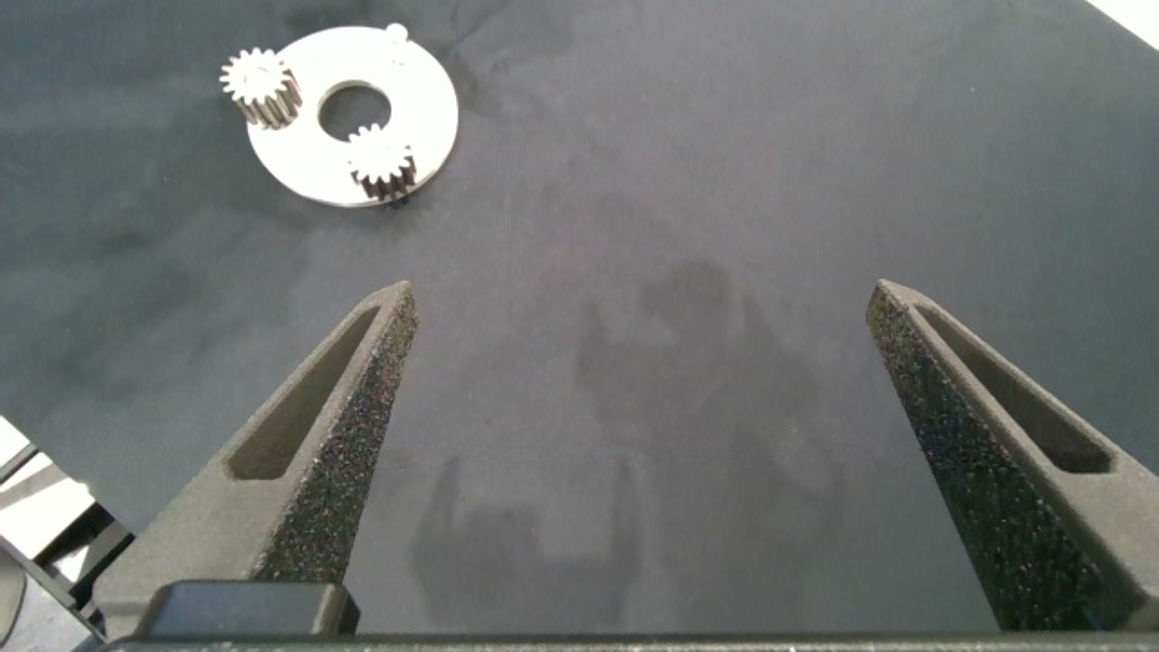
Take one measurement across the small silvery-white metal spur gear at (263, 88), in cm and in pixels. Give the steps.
Physical span ≈ 4.0 cm
Edges: (238, 108), (288, 69)
Apparent span = √((288 − 238)² + (108 − 69)²) = 63 px
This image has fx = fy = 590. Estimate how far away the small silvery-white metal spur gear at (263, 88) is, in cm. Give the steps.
Depth = focal length × physical span / apparent span = 590 × 4.0 / 63 = 37.5 cm
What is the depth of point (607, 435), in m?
0.37
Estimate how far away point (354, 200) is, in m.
0.39
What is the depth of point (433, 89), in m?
0.41
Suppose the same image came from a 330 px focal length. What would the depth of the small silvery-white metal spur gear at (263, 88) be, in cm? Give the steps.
Depth = focal length × physical span / apparent span = 330 × 4.0 / 63 = 21.0 cm
